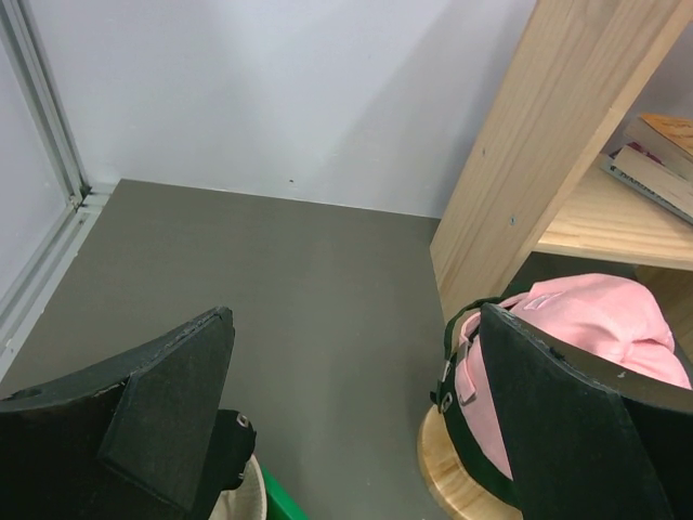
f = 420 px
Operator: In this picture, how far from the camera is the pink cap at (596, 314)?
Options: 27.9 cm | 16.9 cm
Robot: 27.9 cm
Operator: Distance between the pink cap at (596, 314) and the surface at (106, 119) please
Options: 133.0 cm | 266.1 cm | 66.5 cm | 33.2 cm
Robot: 66.5 cm
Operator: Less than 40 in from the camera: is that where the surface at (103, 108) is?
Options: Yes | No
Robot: Yes
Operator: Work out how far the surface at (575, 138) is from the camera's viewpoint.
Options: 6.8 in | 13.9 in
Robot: 13.9 in
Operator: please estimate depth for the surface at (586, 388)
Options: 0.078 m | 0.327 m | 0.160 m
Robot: 0.078 m
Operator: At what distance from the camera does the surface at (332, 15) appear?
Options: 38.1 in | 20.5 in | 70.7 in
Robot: 20.5 in
